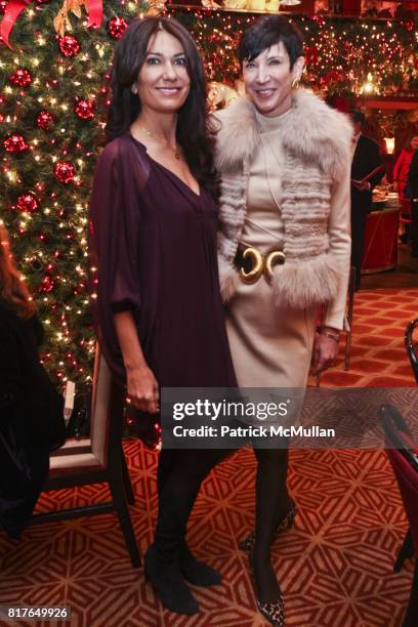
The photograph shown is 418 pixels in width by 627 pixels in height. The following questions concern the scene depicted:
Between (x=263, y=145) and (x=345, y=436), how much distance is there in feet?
6.50

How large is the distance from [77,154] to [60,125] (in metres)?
0.15

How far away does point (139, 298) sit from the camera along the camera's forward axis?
5.61ft

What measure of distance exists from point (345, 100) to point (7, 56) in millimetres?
5852

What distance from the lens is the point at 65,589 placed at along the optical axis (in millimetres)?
2172

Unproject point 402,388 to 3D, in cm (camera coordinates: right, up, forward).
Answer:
(126, -49, 407)

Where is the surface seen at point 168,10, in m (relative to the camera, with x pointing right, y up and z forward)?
(-0.42, 3.18, 6.53)

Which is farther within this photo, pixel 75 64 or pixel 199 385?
pixel 75 64

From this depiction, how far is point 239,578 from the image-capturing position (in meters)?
2.21

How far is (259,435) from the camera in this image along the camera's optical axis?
1989 mm

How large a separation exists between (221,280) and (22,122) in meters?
1.61

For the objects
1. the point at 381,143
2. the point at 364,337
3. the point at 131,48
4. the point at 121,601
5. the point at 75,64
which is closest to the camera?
the point at 131,48

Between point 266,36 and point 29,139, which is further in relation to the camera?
point 29,139

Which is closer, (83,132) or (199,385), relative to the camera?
(199,385)

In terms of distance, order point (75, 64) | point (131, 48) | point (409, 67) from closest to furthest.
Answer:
point (131, 48) < point (75, 64) < point (409, 67)

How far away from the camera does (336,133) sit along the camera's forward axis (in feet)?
5.90

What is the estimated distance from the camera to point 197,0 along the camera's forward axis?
7.41m

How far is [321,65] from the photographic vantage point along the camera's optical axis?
297 inches

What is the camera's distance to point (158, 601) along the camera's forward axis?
6.88 ft

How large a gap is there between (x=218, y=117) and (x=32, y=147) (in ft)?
4.42

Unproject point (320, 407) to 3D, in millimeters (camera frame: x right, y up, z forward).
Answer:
(672, -567, 3766)

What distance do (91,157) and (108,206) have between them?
1518 mm

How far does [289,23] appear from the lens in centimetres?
185
